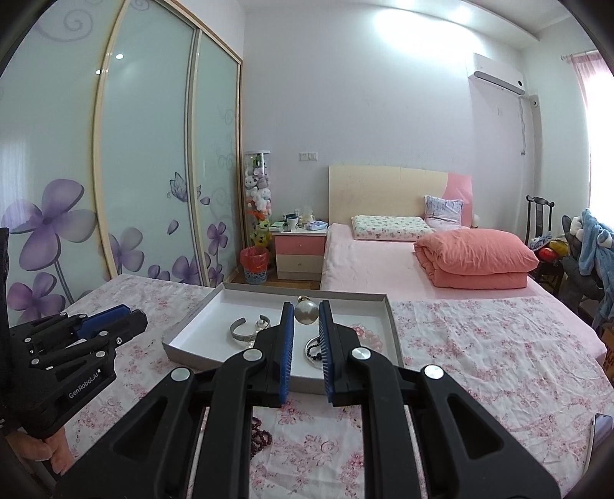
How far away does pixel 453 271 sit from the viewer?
1.01 meters

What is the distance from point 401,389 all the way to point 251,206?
2.22 metres

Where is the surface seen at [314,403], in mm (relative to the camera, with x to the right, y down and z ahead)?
(9, 180, 234)

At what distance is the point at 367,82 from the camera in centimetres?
183.7

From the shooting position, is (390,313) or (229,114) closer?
(390,313)

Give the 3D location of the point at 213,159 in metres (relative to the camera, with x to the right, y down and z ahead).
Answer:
(-0.761, -0.738, 1.738)

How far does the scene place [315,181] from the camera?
2.22 metres

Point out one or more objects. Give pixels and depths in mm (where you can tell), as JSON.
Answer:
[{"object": "dark red bead bracelet", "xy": [261, 438]}, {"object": "large pearl bead", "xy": [306, 312], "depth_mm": 131}, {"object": "silver cuff", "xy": [242, 332], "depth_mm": 363}]

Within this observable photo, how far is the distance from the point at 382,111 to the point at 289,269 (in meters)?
1.75

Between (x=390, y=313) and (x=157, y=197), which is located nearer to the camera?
(x=390, y=313)

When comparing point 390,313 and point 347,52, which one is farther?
point 347,52

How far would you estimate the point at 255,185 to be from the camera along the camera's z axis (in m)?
2.09

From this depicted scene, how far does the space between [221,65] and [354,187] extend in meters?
1.71

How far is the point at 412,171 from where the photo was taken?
2.01 metres

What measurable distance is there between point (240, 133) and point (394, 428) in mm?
2519

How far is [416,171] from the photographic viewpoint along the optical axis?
6.558ft

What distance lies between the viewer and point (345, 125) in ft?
6.60

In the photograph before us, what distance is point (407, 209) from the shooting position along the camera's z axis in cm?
209.4
